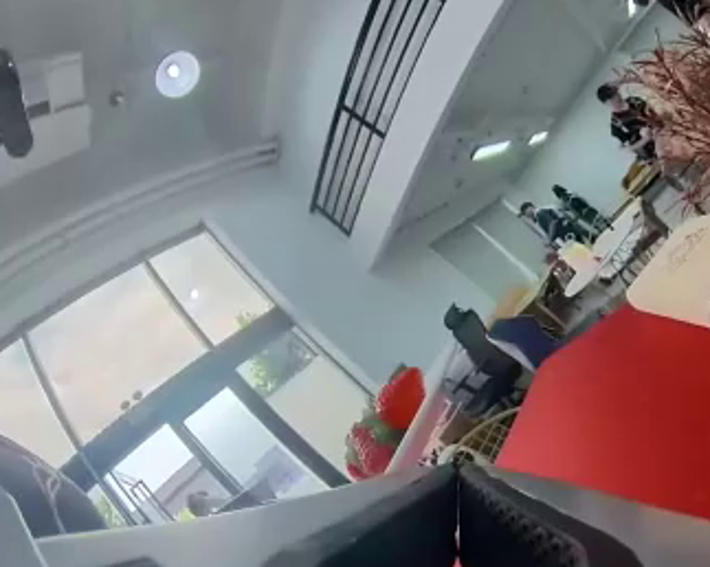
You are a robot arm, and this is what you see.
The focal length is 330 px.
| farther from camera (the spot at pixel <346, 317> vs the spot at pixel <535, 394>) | spot at pixel <346, 317> |
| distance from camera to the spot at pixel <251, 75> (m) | 4.09 |
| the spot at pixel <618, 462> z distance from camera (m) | 0.22 |
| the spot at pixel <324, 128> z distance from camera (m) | 4.08 |
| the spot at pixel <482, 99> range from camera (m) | 3.52 |
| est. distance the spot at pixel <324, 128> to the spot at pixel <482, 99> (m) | 1.95 |
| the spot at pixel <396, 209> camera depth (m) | 3.81 |
